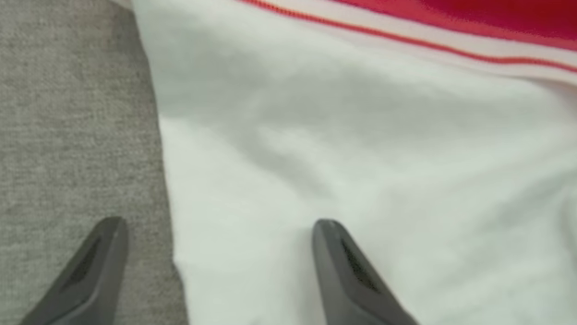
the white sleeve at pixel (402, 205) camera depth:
4.6 inches
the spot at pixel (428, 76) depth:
4.7 inches
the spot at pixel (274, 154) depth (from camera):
4.4 inches
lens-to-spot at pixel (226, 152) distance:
4.3 inches
